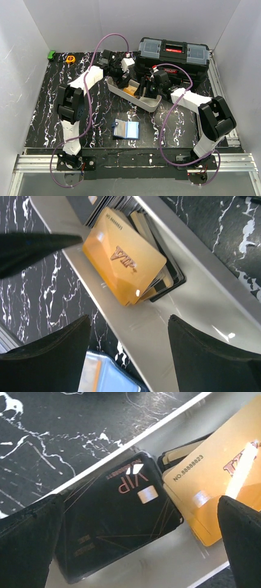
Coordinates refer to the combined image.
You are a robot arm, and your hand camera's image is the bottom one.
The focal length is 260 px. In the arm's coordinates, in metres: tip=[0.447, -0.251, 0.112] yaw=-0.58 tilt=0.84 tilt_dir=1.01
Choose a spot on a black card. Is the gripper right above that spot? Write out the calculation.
Black card: pixel (118, 516)
Where the gripper would land: (140, 496)
Offset right in the image ≈ -0.014 m
Offset up in the image ≈ -0.014 m
Image right, in the arm's axes = (cos(yaw), sin(yaw)) = (cos(-0.58), sin(-0.58)) = (0.836, -0.548)
Image up, in the arm's axes = (-sin(yaw), cos(yaw)) = (0.548, 0.836)
Move = offset right × image right + offset up × image up = -0.014 × (0.836, -0.548) + (-0.014) × (0.548, 0.836) = (-0.019, -0.004) m
Goal = tip + move = (0.447, -0.251) + (-0.019, -0.004) = (0.428, -0.255) m
Distance to move = √((-0.019)² + (-0.004)²) = 0.019 m
Lined up (within 0.02 m)? 0.019 < 0.02, so yes
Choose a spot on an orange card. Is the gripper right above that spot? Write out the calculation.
Orange card: pixel (236, 474)
Where the gripper would land: (140, 496)
Offset right in the image ≈ 0.065 m
Offset up in the image ≈ 0.014 m
Image right, in the arm's axes = (cos(yaw), sin(yaw)) = (cos(-0.58), sin(-0.58)) = (0.836, -0.548)
Image up, in the arm's axes = (-sin(yaw), cos(yaw)) = (0.548, 0.836)
Move = offset right × image right + offset up × image up = 0.065 × (0.836, -0.548) + 0.014 × (0.548, 0.836) = (0.062, -0.024) m
Goal = tip + move = (0.447, -0.251) + (0.062, -0.024) = (0.509, -0.275) m
Distance to move = √(0.062² + (-0.024)²) = 0.066 m
Lined up (within 0.02 m)? 0.066 ≥ 0.02, so no
